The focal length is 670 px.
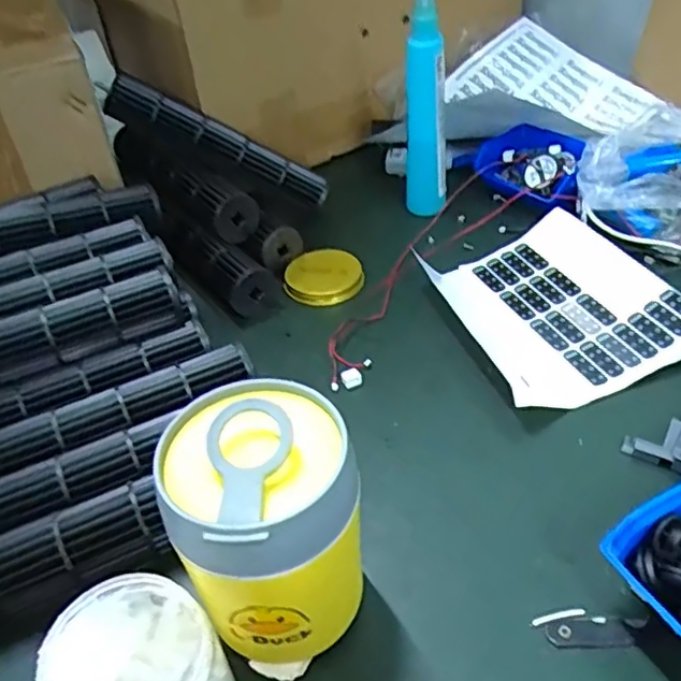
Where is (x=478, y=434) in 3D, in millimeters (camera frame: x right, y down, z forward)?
(98, 67, 472)

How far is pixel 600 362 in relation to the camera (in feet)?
1.657

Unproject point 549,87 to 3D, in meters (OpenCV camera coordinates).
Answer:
(0.257, -0.312, 0.820)

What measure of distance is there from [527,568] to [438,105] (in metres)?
0.434

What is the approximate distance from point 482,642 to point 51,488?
0.272 meters

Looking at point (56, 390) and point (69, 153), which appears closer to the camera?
point (56, 390)

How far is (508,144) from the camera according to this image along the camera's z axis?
2.407ft

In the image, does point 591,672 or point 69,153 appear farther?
point 69,153

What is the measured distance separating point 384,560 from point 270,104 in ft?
1.726

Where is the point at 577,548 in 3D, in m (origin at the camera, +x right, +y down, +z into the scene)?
(0.140, 0.123, 0.393)

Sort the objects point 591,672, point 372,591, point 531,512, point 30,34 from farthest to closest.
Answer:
point 30,34, point 531,512, point 372,591, point 591,672

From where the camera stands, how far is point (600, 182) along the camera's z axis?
593mm

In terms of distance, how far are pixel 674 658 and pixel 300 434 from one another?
22.3cm

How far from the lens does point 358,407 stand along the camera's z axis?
49.9cm

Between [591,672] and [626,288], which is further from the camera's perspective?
[626,288]

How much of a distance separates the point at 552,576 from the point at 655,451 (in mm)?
115

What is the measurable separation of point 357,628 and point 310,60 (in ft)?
1.910

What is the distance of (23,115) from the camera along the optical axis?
0.612 metres

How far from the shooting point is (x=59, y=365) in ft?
1.569

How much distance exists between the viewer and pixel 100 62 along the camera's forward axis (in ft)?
2.842

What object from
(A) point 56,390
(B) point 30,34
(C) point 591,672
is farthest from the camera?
(B) point 30,34

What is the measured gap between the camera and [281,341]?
549 mm

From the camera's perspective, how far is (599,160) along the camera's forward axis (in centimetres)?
58.5
